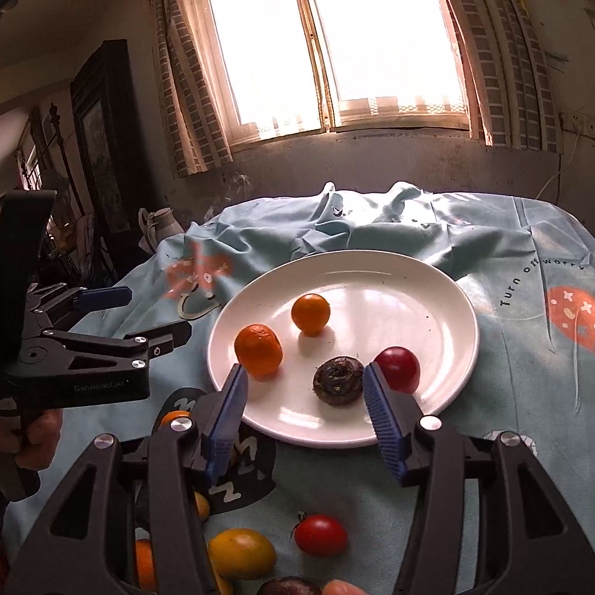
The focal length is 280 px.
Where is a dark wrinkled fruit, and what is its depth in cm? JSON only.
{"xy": [338, 379], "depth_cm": 20.8}
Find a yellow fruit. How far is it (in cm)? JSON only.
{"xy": [202, 507], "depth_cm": 14.9}
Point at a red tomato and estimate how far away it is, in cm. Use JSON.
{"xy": [398, 364], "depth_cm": 19.2}
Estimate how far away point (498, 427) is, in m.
0.16
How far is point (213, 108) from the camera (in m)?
0.95
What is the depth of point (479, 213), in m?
0.43
